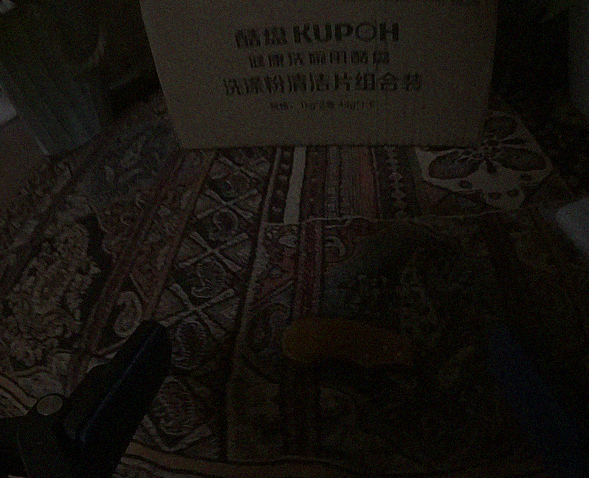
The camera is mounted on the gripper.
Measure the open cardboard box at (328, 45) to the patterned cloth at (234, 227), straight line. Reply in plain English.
Straight-line distance, the open cardboard box at (328, 45) to the patterned cloth at (234, 227): 125mm.

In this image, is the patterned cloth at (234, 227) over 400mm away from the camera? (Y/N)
N

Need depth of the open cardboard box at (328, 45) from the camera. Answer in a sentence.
Looking through the camera, the open cardboard box at (328, 45) is about 214mm away.

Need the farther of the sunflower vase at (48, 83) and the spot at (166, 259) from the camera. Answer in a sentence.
Measured from the camera, the farther of the sunflower vase at (48, 83) and the spot at (166, 259) is the sunflower vase at (48, 83).

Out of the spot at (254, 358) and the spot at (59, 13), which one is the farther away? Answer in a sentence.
As for the spot at (254, 358) and the spot at (59, 13), the farther away is the spot at (59, 13).

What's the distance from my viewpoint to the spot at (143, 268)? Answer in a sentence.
The spot at (143, 268) is at a depth of 213mm.

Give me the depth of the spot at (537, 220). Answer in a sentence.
Looking through the camera, the spot at (537, 220) is about 194mm away.

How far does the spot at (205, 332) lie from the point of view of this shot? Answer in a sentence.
The estimated depth of the spot at (205, 332) from the camera is 177mm.

